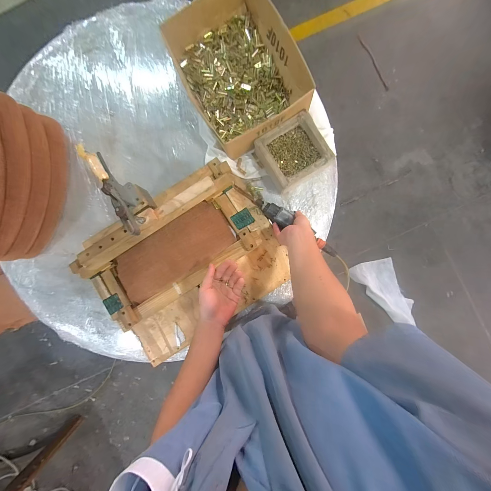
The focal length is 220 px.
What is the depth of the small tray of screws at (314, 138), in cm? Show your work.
Edge pixels: (264, 170), (321, 135)
Actual size ≈ 19.7 cm
Size in the image = √((321 - 264)² + (170 - 135)²) = 67 px
Depth = focal length · actual size / size in the image = 220 · 19.7 / 67 = 64.7 cm
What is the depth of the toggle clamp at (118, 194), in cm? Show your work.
Edge pixels: (81, 144), (138, 235)
Actual size ≈ 27.2 cm
Size in the image = √((138 - 81)² + (235 - 144)²) = 107 px
Depth = focal length · actual size / size in the image = 220 · 27.2 / 107 = 55.9 cm
